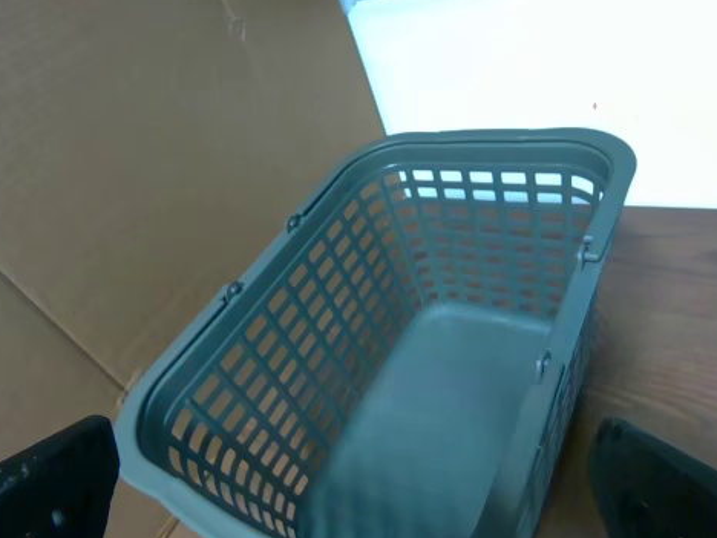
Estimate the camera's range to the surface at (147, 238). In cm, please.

Roughly 53.1 cm.

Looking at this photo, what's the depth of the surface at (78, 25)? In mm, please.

Roughly 450 mm.

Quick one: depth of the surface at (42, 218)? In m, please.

Roughly 0.444 m.

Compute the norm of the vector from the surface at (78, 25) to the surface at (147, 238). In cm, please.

Roughly 21.1 cm.

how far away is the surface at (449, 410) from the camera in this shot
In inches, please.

Roughly 23.3 in.

